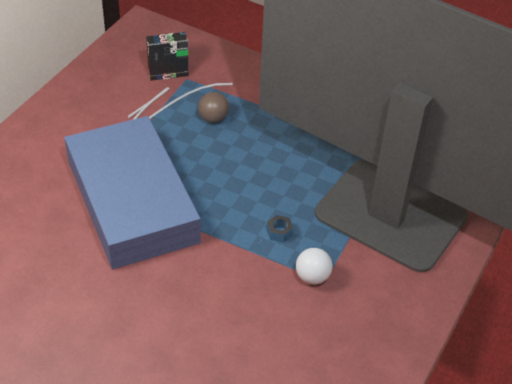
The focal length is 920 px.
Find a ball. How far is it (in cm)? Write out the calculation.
Position in the image: (314, 266)
Opposite edges: (296, 266), (331, 266)
Span in the image = 331 − 296 = 35 px
Physical span ≈ 5.4 cm
Distance = focal length × physical span ÷ span in the image = 920 × 5.4 ÷ 35 = 141.9 cm
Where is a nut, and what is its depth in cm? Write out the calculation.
Position in the image: (279, 234)
Opposite edges: (266, 226), (292, 231)
Span in the image = √((292 − 266)² + (231 − 226)²) = 26 px
Physical span ≈ 4.3 cm
Distance = focal length × physical span ÷ span in the image = 920 × 4.3 ÷ 26 = 152.2 cm
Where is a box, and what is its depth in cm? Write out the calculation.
Position in the image: (167, 56)
Opposite edges: (147, 58), (187, 54)
Span in the image = √((187 − 147)² + (58 − 54)²) = 40 px
Physical span ≈ 7.5 cm
Distance = focal length × physical span ÷ span in the image = 920 × 7.5 ÷ 40 = 172.5 cm
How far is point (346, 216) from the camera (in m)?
1.535
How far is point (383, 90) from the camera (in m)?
1.386
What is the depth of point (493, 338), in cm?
252.9
